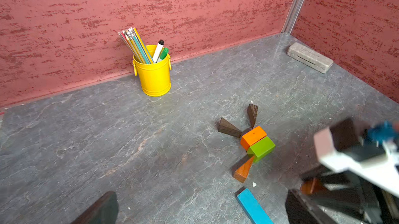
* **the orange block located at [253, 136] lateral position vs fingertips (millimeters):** 129 to the right
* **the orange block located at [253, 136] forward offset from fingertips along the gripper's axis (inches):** 11.3
